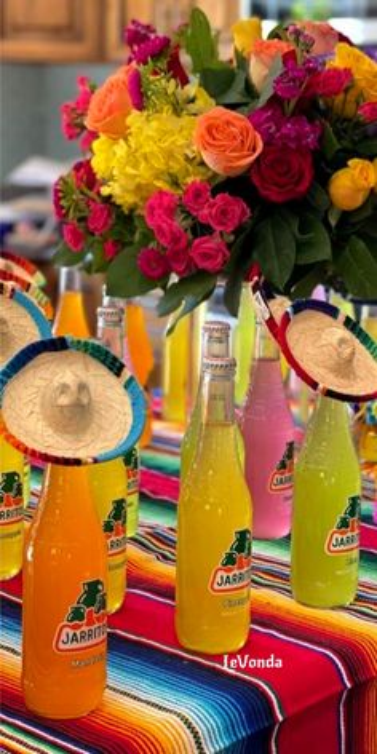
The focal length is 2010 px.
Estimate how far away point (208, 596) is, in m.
1.654
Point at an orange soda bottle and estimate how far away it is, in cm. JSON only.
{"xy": [64, 599], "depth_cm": 153.6}
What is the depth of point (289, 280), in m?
1.964
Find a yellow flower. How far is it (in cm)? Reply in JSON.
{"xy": [152, 158], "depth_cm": 192.2}
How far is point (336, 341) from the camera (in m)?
1.685
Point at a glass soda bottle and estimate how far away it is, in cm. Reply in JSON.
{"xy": [111, 480], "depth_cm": 173.7}
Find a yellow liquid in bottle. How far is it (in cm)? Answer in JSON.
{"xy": [214, 548], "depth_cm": 164.5}
